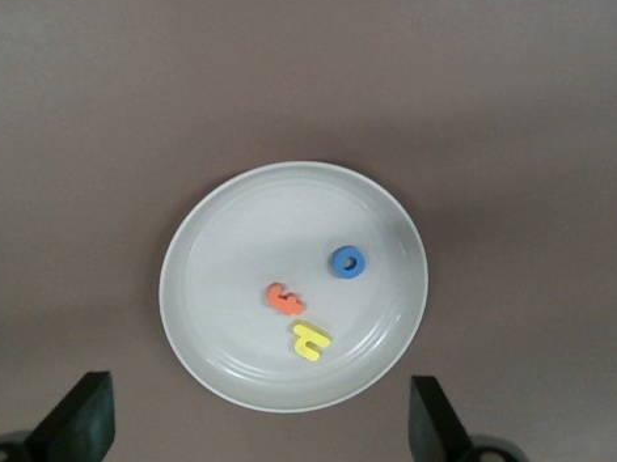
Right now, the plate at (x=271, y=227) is 0.217 m from the gripper tips.
